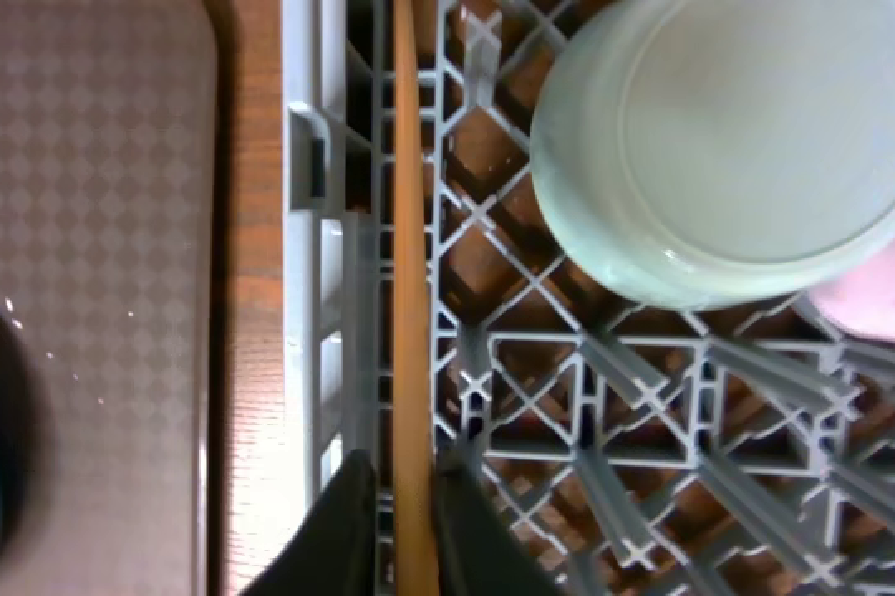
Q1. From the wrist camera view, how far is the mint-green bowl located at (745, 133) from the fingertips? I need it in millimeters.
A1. That's about 135 mm.

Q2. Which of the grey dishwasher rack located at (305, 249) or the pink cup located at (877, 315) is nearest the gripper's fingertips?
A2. closer: the grey dishwasher rack

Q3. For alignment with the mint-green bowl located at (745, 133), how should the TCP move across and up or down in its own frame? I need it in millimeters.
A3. Go 96 mm right and 51 mm up.

